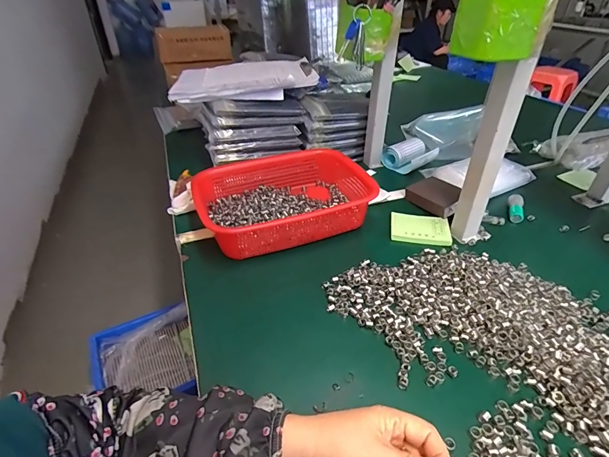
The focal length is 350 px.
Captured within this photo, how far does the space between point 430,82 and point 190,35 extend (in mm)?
1173

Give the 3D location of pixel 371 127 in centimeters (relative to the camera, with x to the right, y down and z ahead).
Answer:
(15.3, -22.9, 79.9)

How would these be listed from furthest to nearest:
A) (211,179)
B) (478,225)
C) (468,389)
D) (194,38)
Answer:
(194,38), (211,179), (478,225), (468,389)

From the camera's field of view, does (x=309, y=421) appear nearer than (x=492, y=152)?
Yes

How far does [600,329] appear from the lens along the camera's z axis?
437 mm

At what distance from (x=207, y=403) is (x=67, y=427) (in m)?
0.10

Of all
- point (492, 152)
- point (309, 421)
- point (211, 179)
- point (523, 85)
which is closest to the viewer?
point (309, 421)

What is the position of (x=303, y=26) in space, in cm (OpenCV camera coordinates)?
(-0.5, -123.5, 215.2)

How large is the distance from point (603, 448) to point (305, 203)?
1.592 ft

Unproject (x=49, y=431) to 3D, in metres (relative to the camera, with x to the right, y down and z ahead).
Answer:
(-0.186, 0.149, 0.258)

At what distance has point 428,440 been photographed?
0.28m

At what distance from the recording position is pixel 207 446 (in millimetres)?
279

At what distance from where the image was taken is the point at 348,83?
1581mm

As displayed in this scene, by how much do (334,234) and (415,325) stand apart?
204mm

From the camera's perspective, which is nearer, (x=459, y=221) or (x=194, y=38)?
(x=459, y=221)

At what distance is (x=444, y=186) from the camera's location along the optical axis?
0.70 m

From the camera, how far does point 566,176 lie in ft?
2.54

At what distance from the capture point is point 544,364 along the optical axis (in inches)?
15.15

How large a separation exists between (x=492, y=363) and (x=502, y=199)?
1.365 ft

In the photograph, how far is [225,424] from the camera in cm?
28.5

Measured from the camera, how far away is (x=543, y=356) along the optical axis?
38.8 cm

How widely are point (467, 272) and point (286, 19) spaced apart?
1955 millimetres

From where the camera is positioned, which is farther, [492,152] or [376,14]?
[376,14]
